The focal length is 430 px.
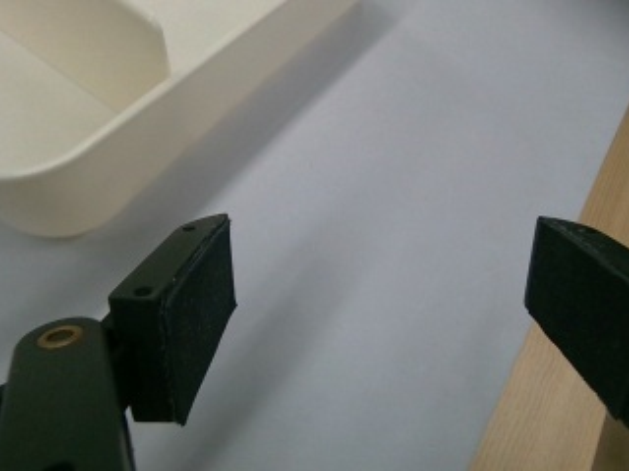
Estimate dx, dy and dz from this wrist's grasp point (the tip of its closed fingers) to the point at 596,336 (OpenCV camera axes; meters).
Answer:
(0.037, 0.013, -0.034)

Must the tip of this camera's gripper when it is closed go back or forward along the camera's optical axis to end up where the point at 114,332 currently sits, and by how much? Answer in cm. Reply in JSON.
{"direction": "back", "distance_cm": 3.9}

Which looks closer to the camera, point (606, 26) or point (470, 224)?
point (470, 224)

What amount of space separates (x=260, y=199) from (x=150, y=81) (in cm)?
5.7

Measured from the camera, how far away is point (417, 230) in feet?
0.59

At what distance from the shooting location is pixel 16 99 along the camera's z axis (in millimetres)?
169

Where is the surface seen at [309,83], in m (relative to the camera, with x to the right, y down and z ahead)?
(-0.002, -0.073, 0.203)

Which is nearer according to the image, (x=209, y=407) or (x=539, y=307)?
(x=539, y=307)

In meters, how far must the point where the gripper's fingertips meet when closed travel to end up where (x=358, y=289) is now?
0.06

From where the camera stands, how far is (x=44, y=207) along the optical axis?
11.9 centimetres

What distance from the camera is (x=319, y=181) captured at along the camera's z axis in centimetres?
18.1

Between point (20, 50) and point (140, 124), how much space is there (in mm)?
99

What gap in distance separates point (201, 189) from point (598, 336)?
0.458 ft

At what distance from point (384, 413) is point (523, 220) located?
111mm

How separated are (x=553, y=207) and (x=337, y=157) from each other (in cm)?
10.9

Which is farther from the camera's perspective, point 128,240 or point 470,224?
point 470,224

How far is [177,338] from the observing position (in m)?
0.07

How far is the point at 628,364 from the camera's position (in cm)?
7.0

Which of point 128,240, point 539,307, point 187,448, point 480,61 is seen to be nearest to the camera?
point 539,307

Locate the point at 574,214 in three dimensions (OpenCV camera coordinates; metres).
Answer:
(0.128, -0.010, 0.202)

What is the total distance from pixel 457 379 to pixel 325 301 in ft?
0.19

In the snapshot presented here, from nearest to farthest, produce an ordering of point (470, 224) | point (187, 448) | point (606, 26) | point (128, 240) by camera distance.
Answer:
point (187, 448), point (128, 240), point (470, 224), point (606, 26)

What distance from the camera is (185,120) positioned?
0.483 ft

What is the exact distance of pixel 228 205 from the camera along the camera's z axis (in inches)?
6.65

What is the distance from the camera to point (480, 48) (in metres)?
0.24

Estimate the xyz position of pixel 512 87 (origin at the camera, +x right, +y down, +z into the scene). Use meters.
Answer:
(0.111, -0.083, 0.231)

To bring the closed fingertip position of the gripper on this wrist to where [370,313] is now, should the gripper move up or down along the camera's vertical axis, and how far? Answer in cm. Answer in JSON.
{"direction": "down", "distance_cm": 2.3}
